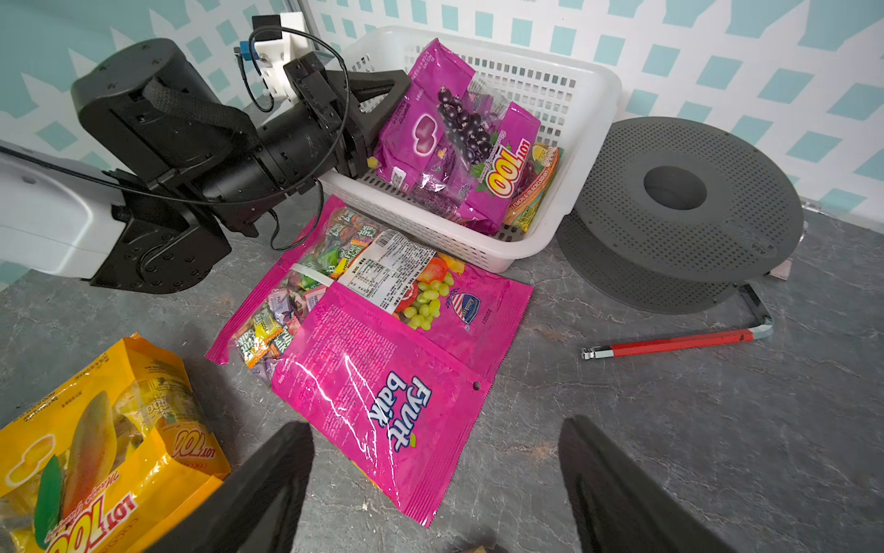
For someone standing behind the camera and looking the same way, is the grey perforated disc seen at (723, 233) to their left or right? Right
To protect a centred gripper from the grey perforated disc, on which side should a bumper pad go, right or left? Right
